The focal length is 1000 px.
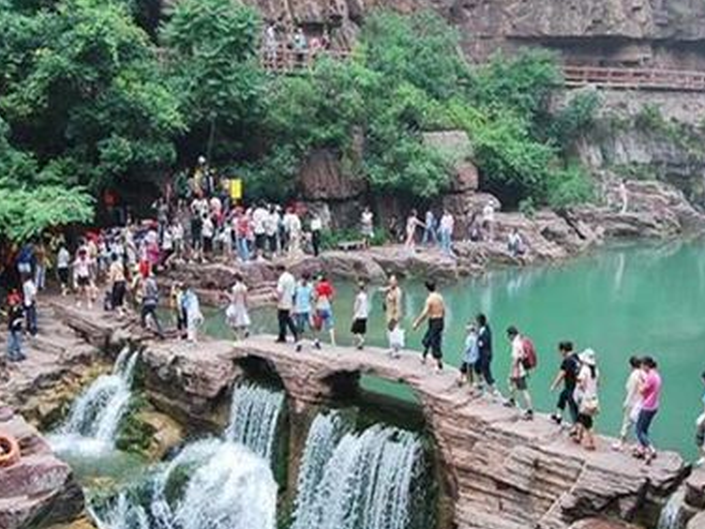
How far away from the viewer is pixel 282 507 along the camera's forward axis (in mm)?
14296

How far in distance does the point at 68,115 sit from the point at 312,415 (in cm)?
1091

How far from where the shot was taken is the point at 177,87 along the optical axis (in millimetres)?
23783

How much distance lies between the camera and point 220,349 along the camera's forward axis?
51.2 ft

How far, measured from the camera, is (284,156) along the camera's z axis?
81.0 feet

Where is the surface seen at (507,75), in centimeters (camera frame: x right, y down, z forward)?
(536, -653, 3440)

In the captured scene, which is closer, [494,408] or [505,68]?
[494,408]

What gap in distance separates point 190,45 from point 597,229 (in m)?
14.5

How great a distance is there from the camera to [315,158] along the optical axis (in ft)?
85.6

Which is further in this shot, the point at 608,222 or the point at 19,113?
the point at 608,222

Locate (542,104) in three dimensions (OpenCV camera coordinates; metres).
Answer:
(6.72, -5.66, 35.03)

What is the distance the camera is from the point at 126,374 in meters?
16.3

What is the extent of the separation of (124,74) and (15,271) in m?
5.31

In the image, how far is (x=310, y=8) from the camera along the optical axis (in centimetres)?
3049

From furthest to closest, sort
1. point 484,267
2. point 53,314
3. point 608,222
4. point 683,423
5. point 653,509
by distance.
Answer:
point 608,222 → point 484,267 → point 53,314 → point 683,423 → point 653,509

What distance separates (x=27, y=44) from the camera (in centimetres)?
2121

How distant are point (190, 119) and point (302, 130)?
10.1 feet

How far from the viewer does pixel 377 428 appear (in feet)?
44.0

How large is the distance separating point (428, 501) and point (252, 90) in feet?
44.9

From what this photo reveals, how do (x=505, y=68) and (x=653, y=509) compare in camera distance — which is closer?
(x=653, y=509)

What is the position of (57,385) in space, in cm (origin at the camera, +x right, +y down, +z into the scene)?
(-473, 194, 1615)

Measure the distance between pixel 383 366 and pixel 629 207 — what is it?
881 inches

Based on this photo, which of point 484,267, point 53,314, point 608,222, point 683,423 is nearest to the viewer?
point 683,423
